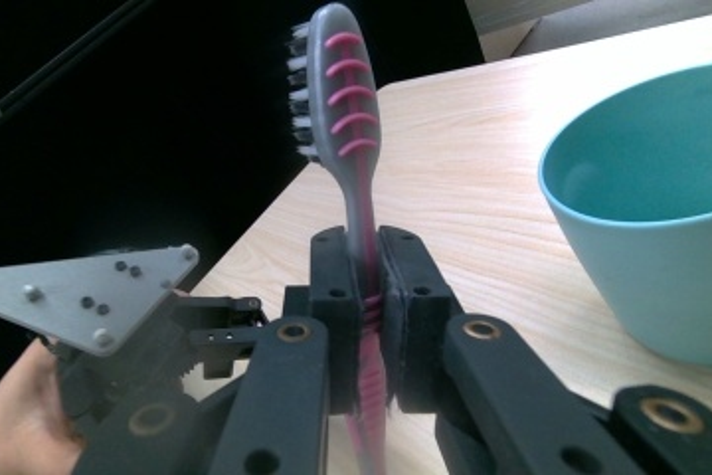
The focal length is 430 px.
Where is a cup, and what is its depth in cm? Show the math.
Position in the image: (639, 173)
Edges: (640, 84), (640, 343)
Apparent span = 343 - 84 = 259 px
Physical span ~ 11.5 cm
Depth = focal length * physical span / apparent span = 430 * 11.5 / 259 = 19.1 cm
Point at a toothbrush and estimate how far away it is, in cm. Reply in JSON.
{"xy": [335, 107], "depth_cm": 8.4}
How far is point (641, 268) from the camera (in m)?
0.150
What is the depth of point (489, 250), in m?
0.306
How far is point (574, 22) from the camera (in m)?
1.832
